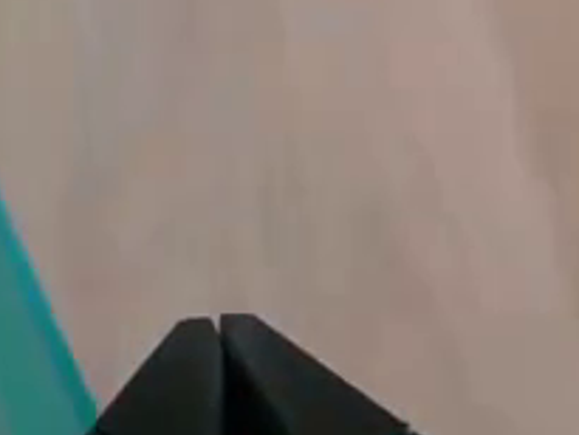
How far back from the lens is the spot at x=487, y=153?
approx. 186 millimeters
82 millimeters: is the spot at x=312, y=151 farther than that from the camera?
yes
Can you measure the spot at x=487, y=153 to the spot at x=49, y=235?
approx. 86 millimeters
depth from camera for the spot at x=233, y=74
approx. 177 millimeters
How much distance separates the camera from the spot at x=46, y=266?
approx. 156 millimeters
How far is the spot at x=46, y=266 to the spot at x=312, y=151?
approx. 55 millimeters
